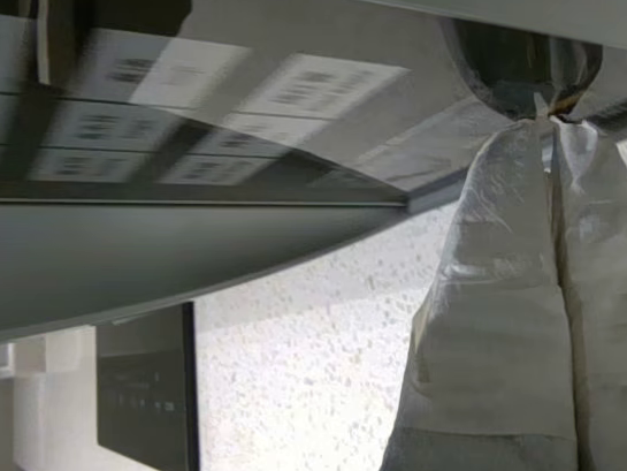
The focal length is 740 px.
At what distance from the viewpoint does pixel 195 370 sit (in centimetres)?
47.7

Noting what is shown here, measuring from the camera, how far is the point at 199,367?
1.534 ft

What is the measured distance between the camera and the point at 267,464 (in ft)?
1.215

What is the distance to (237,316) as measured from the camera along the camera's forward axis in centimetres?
40.2

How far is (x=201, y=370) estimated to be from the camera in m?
0.463

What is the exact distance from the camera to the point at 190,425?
48.9 cm
